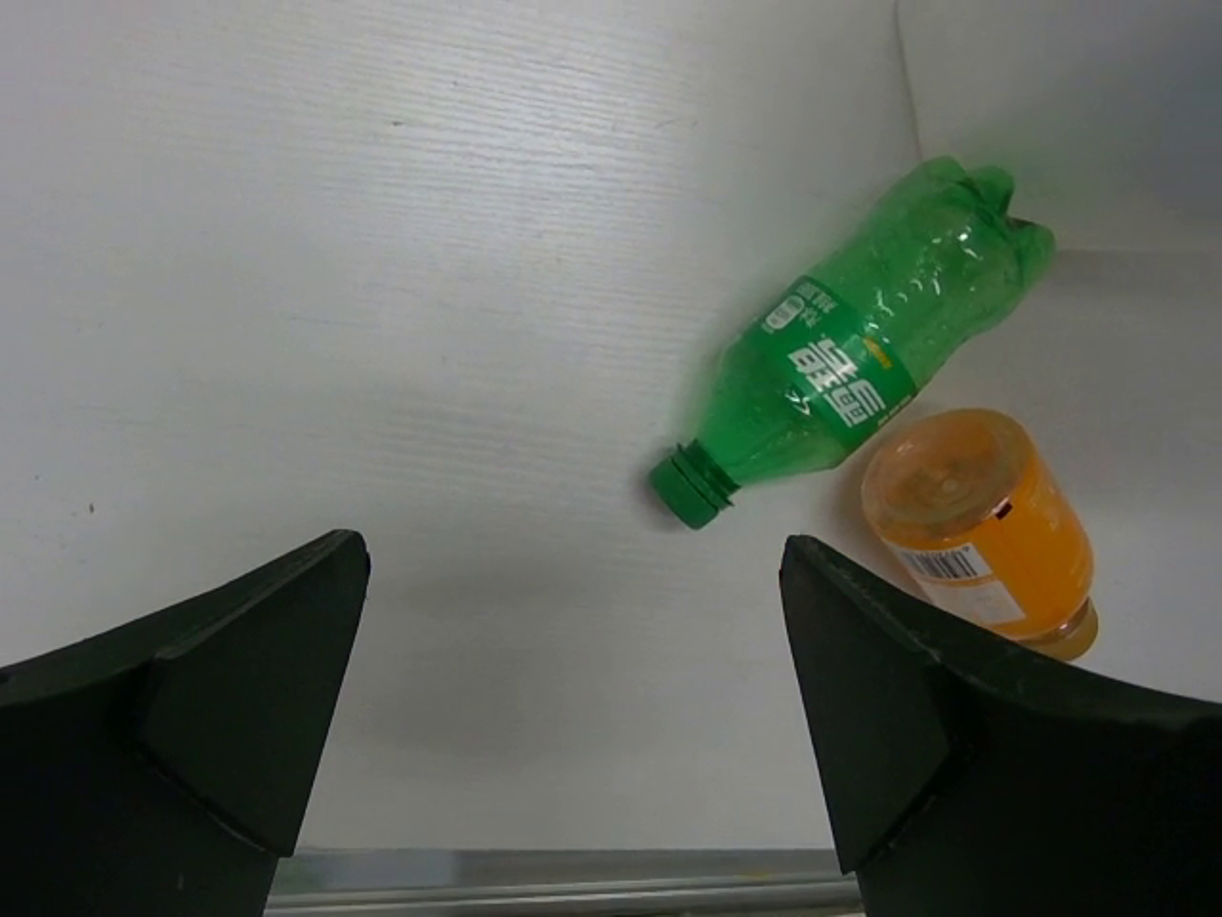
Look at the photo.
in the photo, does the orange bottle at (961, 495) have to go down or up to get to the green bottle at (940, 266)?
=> up
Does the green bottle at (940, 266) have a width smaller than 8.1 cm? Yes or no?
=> yes
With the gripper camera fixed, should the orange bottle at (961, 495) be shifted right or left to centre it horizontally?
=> left
